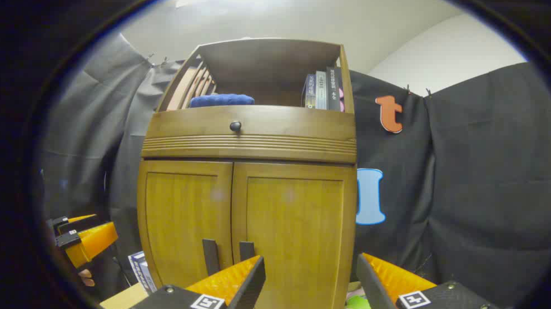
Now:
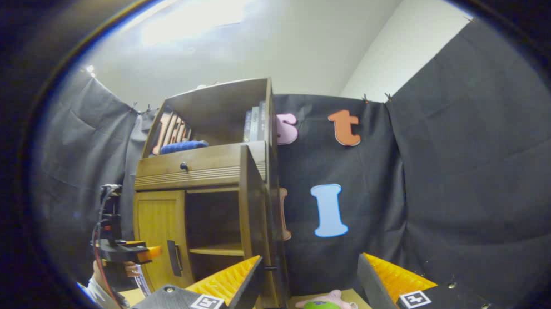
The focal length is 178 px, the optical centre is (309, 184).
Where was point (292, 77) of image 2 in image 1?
hidden
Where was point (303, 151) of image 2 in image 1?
hidden
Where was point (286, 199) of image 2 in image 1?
hidden
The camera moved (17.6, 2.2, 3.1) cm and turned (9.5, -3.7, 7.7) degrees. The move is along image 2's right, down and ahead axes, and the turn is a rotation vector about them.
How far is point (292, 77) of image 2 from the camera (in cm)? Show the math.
Match in image 1: hidden, so can't triangulate
Estimated depth ≈ 220.7 cm
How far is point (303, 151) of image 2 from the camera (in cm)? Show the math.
Match in image 1: hidden, so can't triangulate
Estimated depth ≈ 100.6 cm
